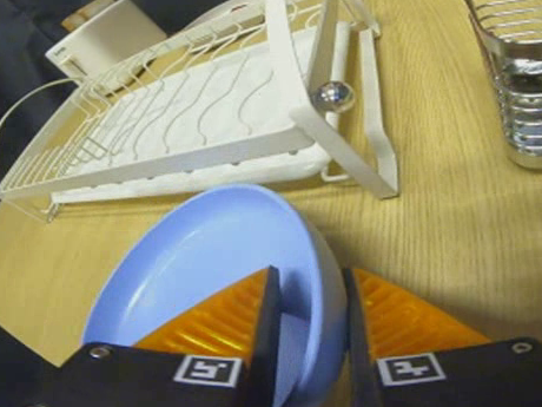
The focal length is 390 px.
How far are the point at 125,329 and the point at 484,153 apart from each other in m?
0.260

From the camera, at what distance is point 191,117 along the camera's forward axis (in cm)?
39.8

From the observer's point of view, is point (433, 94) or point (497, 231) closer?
point (497, 231)

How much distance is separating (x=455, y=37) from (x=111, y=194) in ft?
1.159

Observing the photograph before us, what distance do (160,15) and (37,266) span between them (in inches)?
26.15

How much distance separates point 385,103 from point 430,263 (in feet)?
0.480

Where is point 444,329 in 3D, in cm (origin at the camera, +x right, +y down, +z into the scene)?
(5.0, 4.6, 10.3)

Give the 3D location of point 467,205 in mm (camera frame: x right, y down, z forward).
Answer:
(108, 5, 195)

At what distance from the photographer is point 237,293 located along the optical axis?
137 millimetres

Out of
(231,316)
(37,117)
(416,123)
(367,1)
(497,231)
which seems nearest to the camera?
(231,316)

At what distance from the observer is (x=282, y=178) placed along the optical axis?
0.249 m

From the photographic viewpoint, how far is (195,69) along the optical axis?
18.13 inches

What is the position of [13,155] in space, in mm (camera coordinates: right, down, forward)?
(-732, -120, 911)

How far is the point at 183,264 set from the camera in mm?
242

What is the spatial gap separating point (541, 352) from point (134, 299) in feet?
0.775

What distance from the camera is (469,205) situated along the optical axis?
19.4 cm

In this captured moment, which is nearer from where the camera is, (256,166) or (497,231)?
(497,231)

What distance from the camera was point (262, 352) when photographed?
103mm

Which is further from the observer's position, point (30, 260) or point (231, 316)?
point (30, 260)

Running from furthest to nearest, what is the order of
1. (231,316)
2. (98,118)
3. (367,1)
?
(98,118), (367,1), (231,316)

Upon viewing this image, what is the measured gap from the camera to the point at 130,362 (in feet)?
0.276

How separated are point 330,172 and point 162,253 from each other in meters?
0.130

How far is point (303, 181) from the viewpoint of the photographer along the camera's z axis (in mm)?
268
